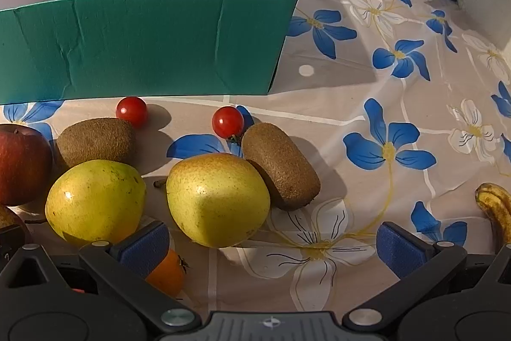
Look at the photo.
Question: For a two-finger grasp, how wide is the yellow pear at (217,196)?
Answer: 62 mm

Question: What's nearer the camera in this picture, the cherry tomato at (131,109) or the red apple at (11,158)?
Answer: the red apple

